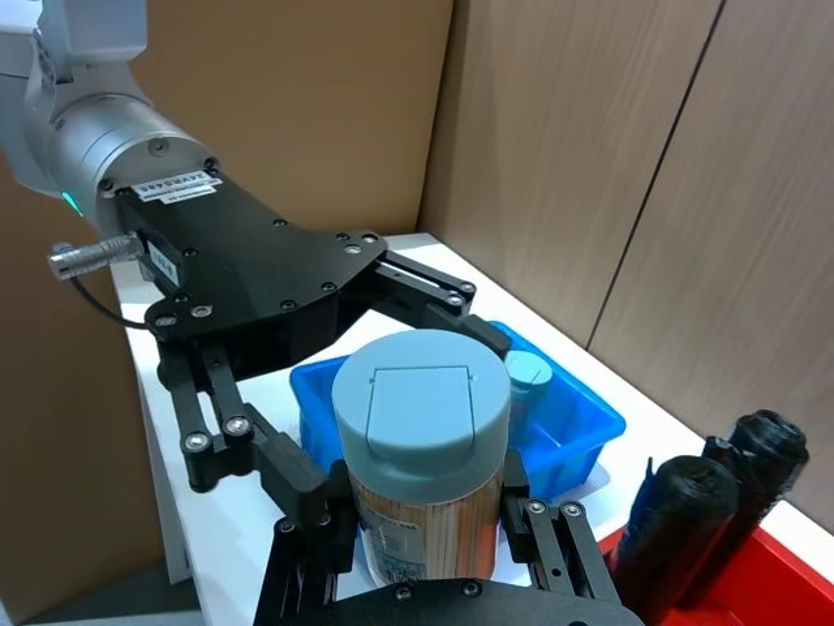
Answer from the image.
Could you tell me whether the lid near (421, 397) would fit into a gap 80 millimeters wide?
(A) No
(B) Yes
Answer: (B)
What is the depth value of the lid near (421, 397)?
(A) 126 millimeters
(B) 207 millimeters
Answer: (A)
